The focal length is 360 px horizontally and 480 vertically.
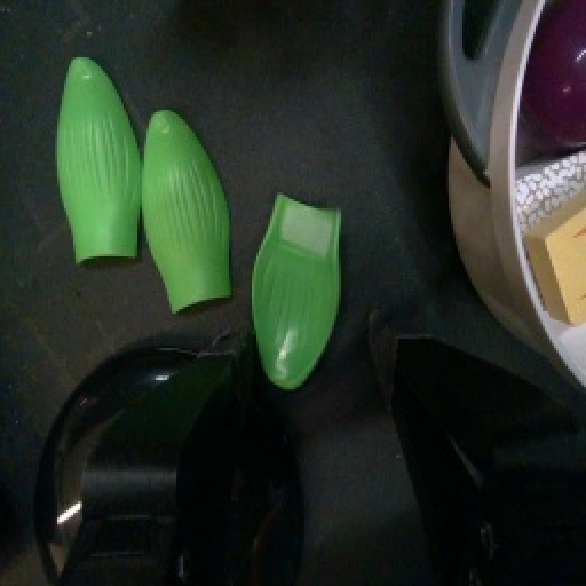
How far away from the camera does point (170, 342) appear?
0.148 meters

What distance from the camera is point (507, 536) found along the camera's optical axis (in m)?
0.069

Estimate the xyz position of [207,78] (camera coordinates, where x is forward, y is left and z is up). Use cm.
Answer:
(13.9, 3.4, 6.2)

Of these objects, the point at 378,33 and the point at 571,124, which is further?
the point at 378,33

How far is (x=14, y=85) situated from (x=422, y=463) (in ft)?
0.598

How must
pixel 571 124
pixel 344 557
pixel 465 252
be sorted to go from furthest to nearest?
pixel 344 557, pixel 465 252, pixel 571 124

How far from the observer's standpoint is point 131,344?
149mm

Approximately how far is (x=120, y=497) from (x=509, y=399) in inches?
3.29

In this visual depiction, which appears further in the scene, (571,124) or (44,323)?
(44,323)

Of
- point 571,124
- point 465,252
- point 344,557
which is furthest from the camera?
point 344,557

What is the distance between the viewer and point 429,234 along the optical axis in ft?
0.467

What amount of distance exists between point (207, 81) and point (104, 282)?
0.074m

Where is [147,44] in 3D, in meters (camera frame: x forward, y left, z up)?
(0.138, 0.057, 0.071)

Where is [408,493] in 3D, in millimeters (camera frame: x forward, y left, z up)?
(151, -48, -64)

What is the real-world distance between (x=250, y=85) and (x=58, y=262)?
0.312 ft

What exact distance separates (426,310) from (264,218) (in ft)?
0.233

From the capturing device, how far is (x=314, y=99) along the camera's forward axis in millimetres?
139

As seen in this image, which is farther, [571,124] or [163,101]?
[163,101]

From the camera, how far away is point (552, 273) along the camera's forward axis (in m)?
0.110

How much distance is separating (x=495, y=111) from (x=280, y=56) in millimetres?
81

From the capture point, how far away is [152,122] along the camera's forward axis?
0.136 m

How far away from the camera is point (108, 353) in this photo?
149mm

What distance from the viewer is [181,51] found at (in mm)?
138
